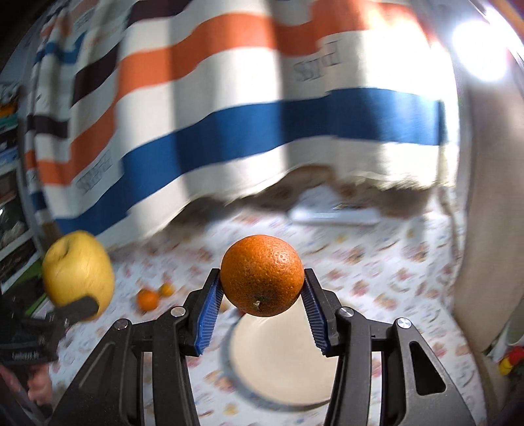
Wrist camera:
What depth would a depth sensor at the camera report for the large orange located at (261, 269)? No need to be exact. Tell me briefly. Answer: Looks like 99 mm.
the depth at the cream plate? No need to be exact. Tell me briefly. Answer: 225 mm or so.
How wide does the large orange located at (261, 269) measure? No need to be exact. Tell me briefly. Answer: Around 46 mm across.
